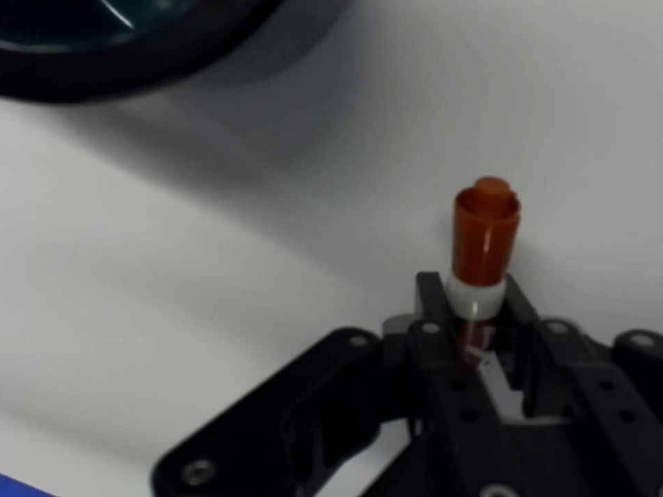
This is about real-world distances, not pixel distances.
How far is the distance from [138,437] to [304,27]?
0.550ft

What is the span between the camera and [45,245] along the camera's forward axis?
0.190 m

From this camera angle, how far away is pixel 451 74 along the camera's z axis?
162mm

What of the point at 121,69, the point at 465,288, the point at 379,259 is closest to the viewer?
the point at 121,69

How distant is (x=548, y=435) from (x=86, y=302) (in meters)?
0.167

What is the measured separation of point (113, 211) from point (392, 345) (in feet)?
0.374

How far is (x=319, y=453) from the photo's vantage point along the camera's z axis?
10.6 centimetres

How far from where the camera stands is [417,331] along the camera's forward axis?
124 millimetres

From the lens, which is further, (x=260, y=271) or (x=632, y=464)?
(x=260, y=271)

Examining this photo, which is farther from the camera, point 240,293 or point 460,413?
point 240,293

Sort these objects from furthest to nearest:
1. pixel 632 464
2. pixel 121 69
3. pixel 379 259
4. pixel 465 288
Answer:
pixel 379 259 > pixel 465 288 > pixel 121 69 > pixel 632 464

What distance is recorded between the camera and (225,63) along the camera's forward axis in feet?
0.544

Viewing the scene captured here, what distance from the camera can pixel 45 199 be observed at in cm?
18.5

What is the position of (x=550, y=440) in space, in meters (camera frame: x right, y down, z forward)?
(0.040, 0.035, 0.089)

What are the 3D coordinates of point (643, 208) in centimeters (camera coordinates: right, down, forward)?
(10.8, -1.4, 16.8)

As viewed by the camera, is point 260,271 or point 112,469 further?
point 112,469

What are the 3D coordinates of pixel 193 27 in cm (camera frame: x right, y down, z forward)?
(-2.3, -3.8, 8.8)

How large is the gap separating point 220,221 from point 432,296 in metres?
0.081

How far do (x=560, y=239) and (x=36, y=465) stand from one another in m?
0.225

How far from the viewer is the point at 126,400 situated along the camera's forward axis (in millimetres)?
205

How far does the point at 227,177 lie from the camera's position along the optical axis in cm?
17.7

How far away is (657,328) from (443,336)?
0.356 feet

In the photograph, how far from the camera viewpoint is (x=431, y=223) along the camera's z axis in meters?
0.175
